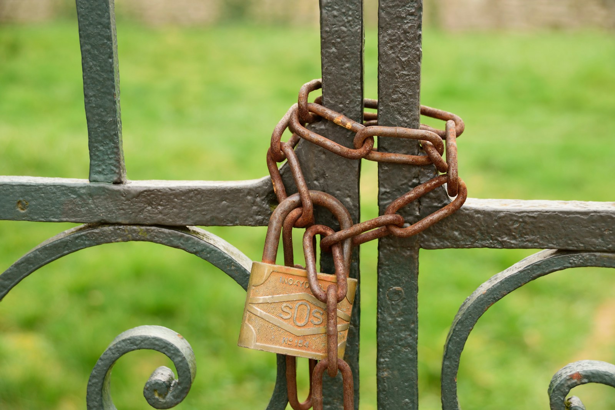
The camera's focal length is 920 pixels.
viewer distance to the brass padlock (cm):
48.5
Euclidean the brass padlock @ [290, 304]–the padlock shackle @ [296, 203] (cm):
5.3
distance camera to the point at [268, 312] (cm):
48.5
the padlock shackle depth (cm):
49.0
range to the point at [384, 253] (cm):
51.8
